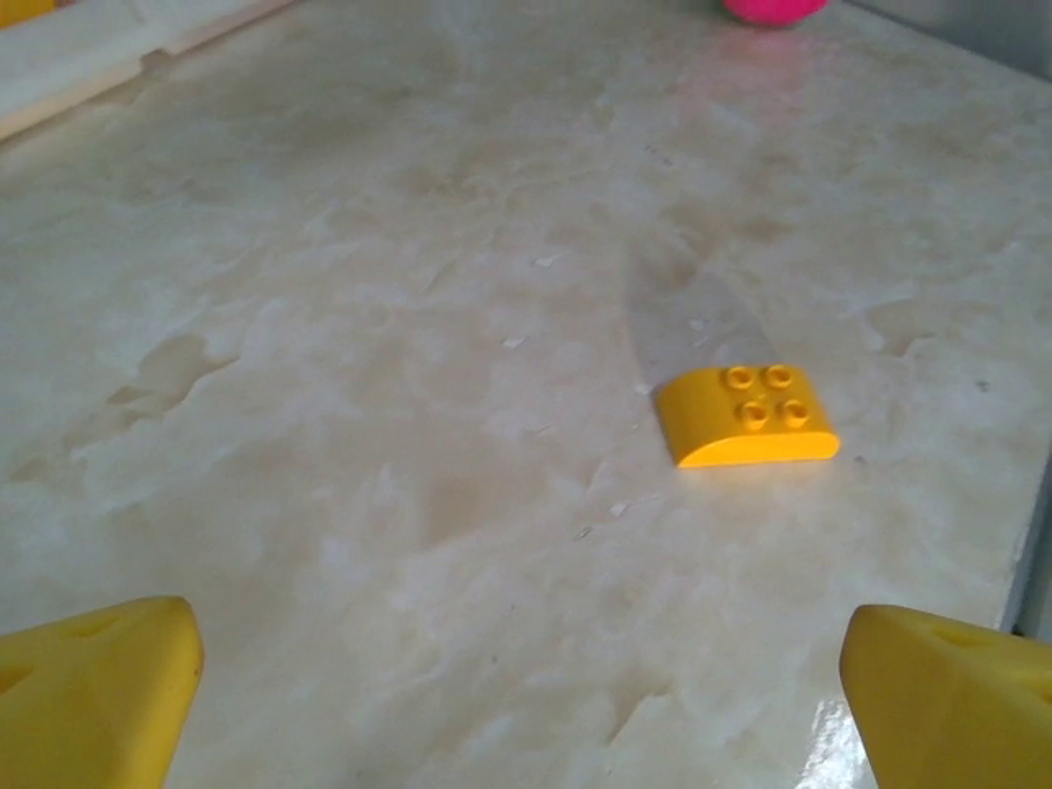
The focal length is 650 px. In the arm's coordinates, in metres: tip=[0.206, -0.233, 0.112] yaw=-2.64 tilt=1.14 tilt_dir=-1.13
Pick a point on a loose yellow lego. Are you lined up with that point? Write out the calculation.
Loose yellow lego: at (748, 416)
Spot straight below the gripper: (467, 762)
Offset right in the picture ≈ 0.089 m
Offset up in the picture ≈ 0.104 m
Picture right, in the arm's axes = (cos(yaw), sin(yaw)) = (cos(-2.64), sin(-2.64)) = (-0.877, -0.481)
Picture up, in the arm's axes = (-sin(yaw), cos(yaw)) = (0.481, -0.877)
Move = offset right × picture right + offset up × picture up = 0.089 × (-0.877, -0.481) + 0.104 × (0.481, -0.877) = (-0.028, -0.134) m
Goal = tip + move = (0.206, -0.233) + (-0.028, -0.134) = (0.178, -0.367) m
Length of the move = √((-0.028)² + (-0.134)²) = 0.137 m
Lined up (within 0.02 m)? 0.137 ≥ 0.02, so no
